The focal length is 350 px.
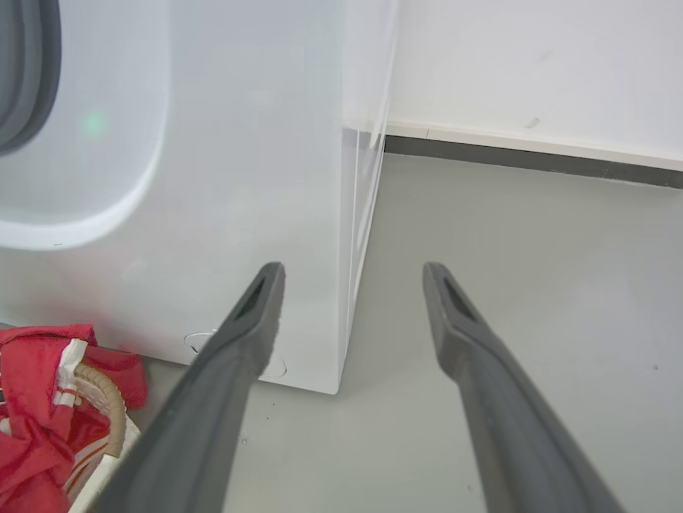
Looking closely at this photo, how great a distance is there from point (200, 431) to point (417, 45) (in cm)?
76.0

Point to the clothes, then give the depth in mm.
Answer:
(16,427), 298 mm

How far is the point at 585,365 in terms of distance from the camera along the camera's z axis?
1.563 ft

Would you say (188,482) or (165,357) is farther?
(165,357)

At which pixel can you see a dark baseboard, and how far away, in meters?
(534, 160), 0.767 meters

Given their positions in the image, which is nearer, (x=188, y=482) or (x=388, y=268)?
(x=188, y=482)

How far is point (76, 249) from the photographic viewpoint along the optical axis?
11.03 inches

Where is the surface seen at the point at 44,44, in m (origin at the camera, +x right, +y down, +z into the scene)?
(-0.155, -0.111, 0.177)

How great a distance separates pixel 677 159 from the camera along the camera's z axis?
0.69 meters

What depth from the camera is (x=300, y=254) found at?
233 millimetres

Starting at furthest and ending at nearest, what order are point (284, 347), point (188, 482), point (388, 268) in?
point (388, 268), point (284, 347), point (188, 482)

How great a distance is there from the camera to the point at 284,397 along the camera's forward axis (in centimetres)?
45.2

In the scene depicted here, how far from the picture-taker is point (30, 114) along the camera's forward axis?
213mm

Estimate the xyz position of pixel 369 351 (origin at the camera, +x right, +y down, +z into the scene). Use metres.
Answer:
(0.039, 0.133, 0.496)

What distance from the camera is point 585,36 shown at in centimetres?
58.6

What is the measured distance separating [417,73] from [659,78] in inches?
17.34

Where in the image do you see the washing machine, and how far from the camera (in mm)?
[214, 143], 178 mm

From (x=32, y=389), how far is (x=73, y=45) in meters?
0.29

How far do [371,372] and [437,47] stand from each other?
60.1cm

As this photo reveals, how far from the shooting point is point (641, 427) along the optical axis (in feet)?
1.38
